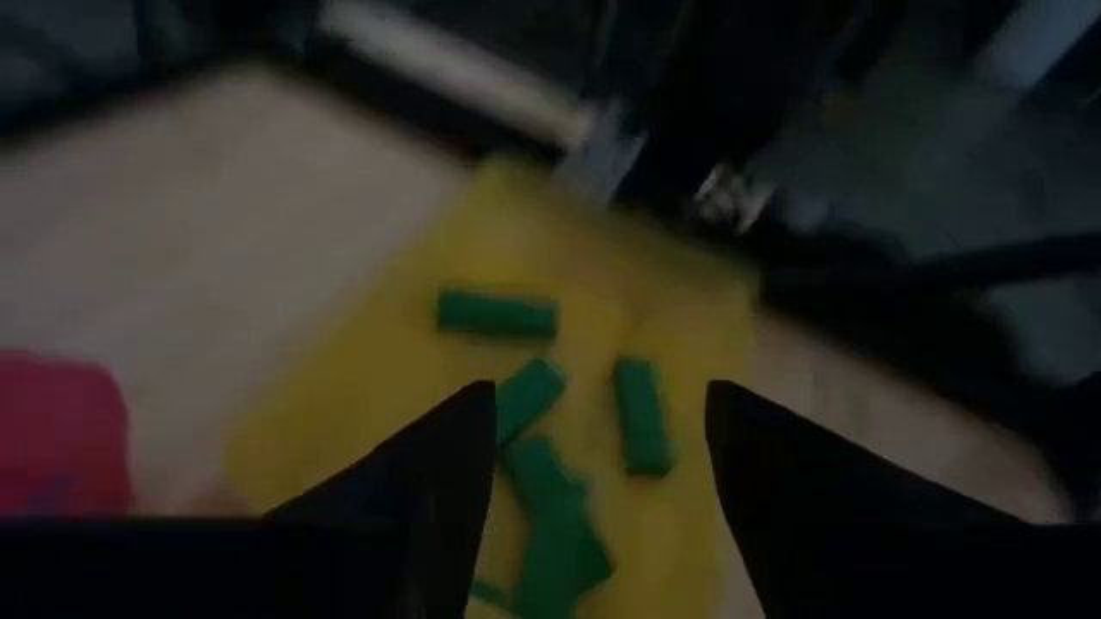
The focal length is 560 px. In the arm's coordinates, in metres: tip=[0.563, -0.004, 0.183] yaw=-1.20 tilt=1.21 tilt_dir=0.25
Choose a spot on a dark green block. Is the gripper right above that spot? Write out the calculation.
Dark green block: at (647, 447)
Spot straight below the gripper: below the picture
Offset right in the picture ≈ 0.089 m
Offset up in the picture ≈ 0.108 m
Picture right, in the arm's axes = (cos(yaw), sin(yaw)) = (cos(-1.20), sin(-1.20)) = (0.362, -0.932)
Picture up, in the arm's axes = (-sin(yaw), cos(yaw)) = (0.932, 0.362)
Move = offset right × picture right + offset up × picture up = 0.089 × (0.362, -0.932) + 0.108 × (0.932, 0.362) = (0.133, -0.044) m
New position = tip + move = (0.563, -0.004) + (0.133, -0.044) = (0.696, -0.048) m
Distance to move = √(0.133² + (-0.044)²) = 0.140 m
Lined up (within 0.02 m)? 0.140 ≥ 0.02, so no
